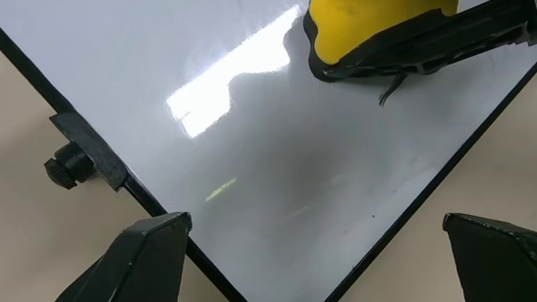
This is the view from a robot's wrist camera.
How wide does the small black knob measure? Use a full sentence.

The width across the small black knob works out to 1.4 centimeters.

Depth estimate for the small black knob, please. Use a full sentence.

The small black knob appears at a camera distance of 12.9 centimeters.

